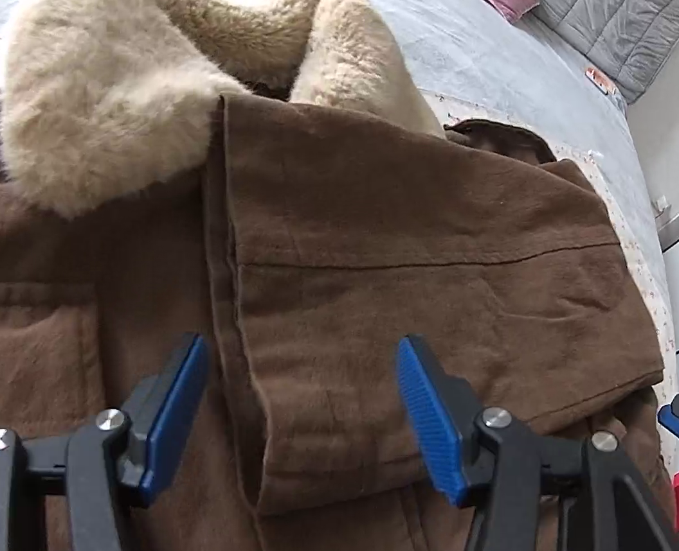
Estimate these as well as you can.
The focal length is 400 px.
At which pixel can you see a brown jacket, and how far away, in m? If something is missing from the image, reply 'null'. (381, 257), 0.164 meters
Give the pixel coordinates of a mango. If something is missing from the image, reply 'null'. null
